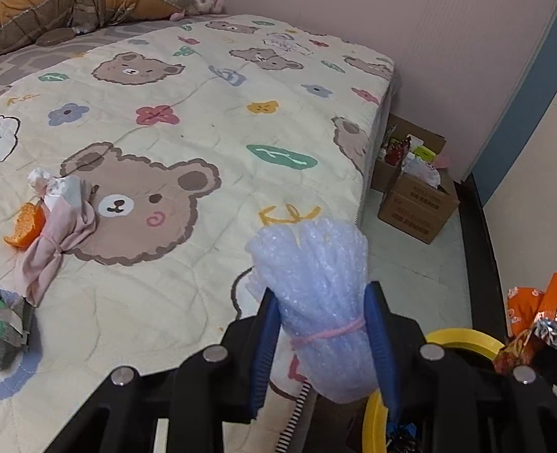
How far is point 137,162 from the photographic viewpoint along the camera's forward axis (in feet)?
1.266

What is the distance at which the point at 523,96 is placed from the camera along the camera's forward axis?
1080 millimetres

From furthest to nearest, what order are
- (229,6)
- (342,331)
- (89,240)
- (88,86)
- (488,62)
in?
(229,6)
(488,62)
(88,86)
(89,240)
(342,331)

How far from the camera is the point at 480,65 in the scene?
1.179 meters

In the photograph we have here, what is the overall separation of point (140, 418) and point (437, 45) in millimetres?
1694

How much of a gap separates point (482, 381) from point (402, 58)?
1.655 m

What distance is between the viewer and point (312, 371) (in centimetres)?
10.0

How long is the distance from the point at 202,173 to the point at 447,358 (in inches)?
14.54

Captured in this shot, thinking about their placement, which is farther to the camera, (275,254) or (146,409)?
(275,254)

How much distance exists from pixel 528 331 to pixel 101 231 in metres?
0.370

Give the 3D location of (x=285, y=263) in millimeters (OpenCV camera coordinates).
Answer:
(3, 13, 110)

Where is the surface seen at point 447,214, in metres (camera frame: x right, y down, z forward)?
(0.698, -0.048, 1.173)

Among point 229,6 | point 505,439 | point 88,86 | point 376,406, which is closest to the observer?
point 505,439

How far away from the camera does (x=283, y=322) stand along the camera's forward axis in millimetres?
107

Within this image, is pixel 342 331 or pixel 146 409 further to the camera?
pixel 342 331

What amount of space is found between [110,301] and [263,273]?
0.666 ft

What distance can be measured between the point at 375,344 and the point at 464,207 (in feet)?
5.629

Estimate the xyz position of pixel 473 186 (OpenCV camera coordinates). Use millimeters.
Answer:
(1039, -215, 1445)

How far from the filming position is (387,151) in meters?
1.559

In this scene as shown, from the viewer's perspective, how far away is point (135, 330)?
0.761ft

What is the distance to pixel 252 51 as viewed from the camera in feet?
2.956

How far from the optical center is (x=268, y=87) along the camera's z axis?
659 millimetres
